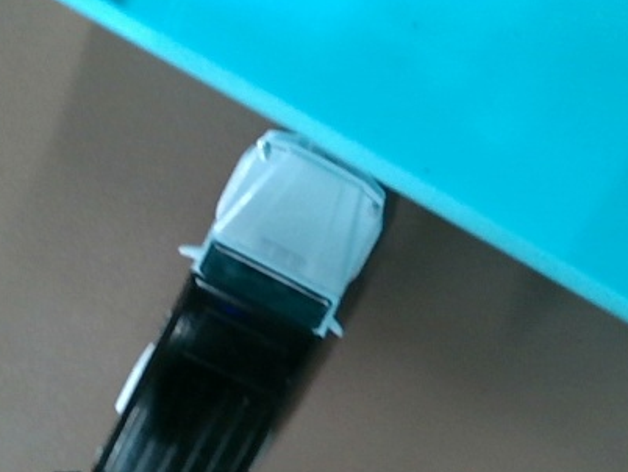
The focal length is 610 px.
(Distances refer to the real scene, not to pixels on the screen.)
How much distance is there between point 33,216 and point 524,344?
0.187m

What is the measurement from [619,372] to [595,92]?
0.104 meters

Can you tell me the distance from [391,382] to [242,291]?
79mm

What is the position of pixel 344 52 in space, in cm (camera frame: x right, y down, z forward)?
(1.1, -6.4, 21.5)

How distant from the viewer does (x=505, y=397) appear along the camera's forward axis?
0.746 feet

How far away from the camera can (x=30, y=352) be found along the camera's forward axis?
0.728 feet

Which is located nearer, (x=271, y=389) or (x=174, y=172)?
(x=271, y=389)

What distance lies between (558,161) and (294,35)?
0.344ft

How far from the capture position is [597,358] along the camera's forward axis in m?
0.227

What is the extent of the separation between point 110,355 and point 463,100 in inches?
6.26

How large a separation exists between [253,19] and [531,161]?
0.363 feet

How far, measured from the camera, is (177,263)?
221 mm

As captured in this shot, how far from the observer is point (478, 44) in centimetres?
21.6

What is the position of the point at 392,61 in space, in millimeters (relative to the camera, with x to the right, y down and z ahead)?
(28, -61, 216)

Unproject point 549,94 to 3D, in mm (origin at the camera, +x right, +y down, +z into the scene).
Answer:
(84, -50, 218)

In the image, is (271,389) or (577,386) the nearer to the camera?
(271,389)

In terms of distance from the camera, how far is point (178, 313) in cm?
17.6

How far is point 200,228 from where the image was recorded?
22.0 centimetres

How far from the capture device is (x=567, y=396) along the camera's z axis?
22.8 cm

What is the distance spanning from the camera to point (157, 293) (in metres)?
0.221

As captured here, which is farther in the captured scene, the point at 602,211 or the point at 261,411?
the point at 602,211
